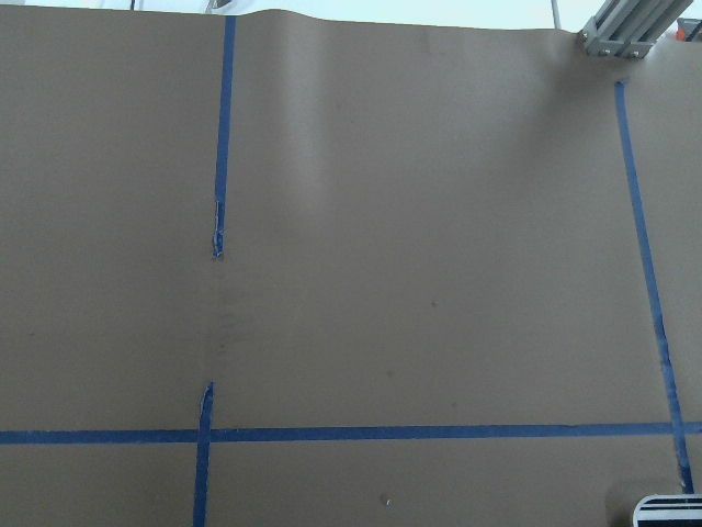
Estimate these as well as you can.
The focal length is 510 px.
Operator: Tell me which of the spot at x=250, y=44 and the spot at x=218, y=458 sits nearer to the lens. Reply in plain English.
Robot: The spot at x=218, y=458, by the look of it.
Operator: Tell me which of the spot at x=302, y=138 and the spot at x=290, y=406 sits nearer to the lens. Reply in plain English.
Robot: The spot at x=290, y=406, by the look of it.
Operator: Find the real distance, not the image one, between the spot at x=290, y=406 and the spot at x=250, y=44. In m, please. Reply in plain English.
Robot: 0.351 m
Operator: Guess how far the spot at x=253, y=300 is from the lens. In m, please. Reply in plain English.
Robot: Maybe 0.440 m.
